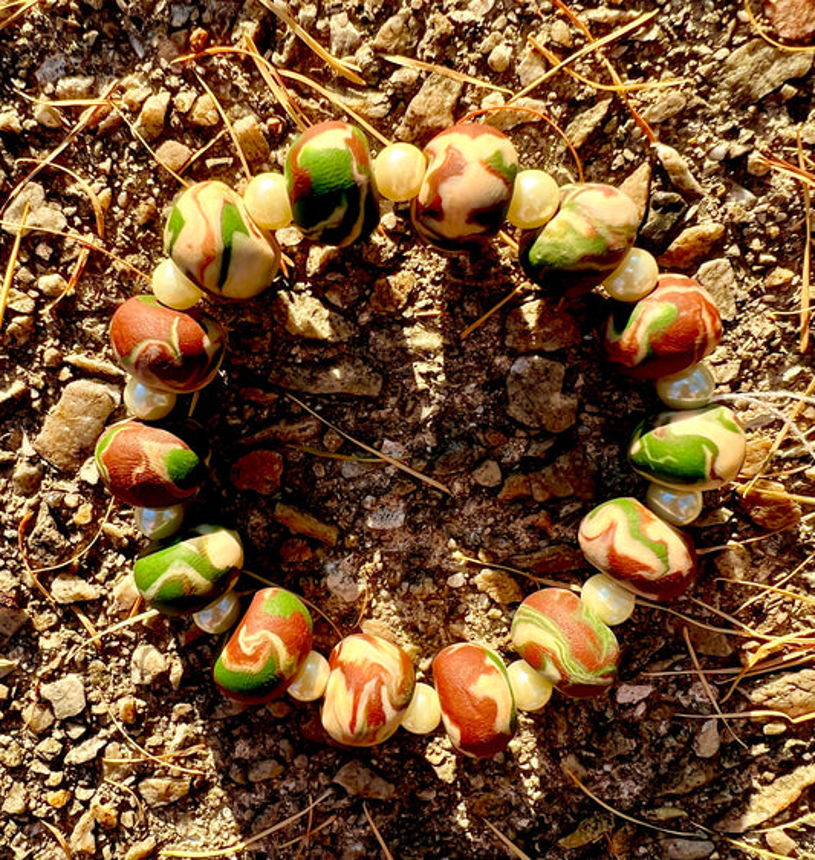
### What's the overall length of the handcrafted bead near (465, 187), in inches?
0.7 in

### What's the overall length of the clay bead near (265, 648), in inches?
0.6 in

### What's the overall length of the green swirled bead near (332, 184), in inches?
0.6 in

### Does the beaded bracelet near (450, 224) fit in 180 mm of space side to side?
yes

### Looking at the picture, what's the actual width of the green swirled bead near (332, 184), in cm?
1.1 cm

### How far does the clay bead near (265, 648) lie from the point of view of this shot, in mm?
149 mm

